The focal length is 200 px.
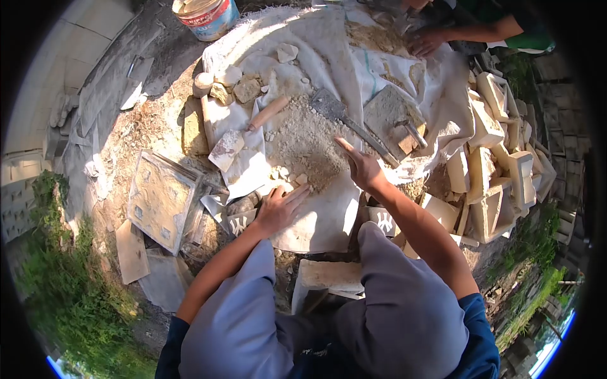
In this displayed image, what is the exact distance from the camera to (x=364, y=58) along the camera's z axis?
45.8cm

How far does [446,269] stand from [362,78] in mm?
530

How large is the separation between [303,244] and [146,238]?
24.68 inches

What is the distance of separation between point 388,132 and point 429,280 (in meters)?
0.467

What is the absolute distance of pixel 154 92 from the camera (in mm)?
499

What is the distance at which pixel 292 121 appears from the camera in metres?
0.529

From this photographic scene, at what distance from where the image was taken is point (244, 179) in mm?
536

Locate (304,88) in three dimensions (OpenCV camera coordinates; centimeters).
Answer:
(1.5, -31.7, 50.9)

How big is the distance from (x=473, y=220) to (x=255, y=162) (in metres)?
0.831

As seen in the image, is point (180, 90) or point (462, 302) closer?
point (462, 302)

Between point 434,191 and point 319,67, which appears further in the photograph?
point 434,191

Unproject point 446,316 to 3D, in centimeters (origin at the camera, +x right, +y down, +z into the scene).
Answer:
(14.0, 11.5, 11.9)

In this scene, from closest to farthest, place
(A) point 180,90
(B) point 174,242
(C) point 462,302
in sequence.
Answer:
(C) point 462,302 → (B) point 174,242 → (A) point 180,90

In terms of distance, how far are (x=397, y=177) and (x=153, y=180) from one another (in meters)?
0.714

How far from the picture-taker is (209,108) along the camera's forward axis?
0.501 metres

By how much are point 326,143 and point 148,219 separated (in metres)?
0.568

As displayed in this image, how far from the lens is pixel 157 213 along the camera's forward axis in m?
0.435

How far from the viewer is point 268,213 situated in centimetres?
49.0

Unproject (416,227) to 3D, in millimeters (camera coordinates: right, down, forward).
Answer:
(245, 66, 350)

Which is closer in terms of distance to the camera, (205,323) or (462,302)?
(205,323)

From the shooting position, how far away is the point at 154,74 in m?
0.486

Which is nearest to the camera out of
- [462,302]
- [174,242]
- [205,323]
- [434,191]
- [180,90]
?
[205,323]

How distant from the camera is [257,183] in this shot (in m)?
0.541
